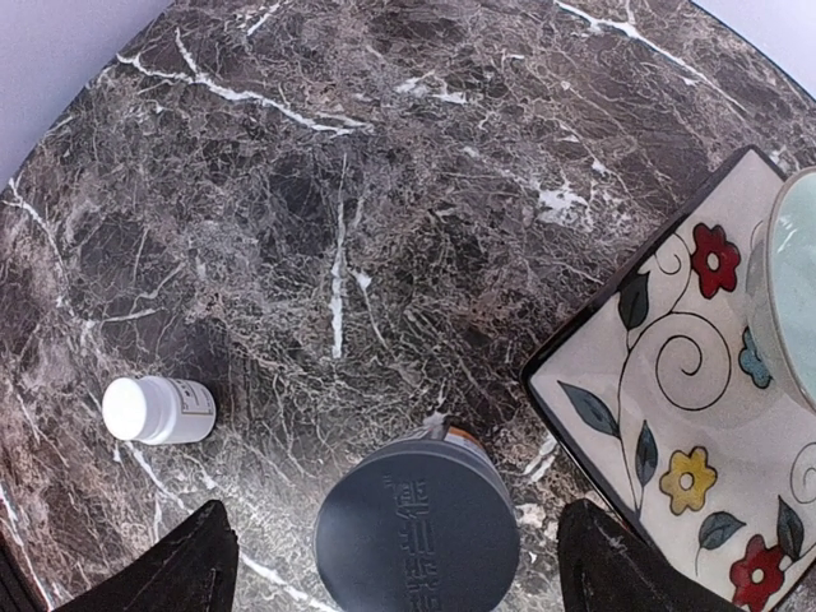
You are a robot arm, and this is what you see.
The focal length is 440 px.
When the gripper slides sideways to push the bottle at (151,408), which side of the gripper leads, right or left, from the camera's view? left
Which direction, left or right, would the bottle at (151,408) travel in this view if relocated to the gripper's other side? right
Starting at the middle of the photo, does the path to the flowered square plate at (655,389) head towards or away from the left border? away from
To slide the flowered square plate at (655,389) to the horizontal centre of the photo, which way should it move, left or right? left
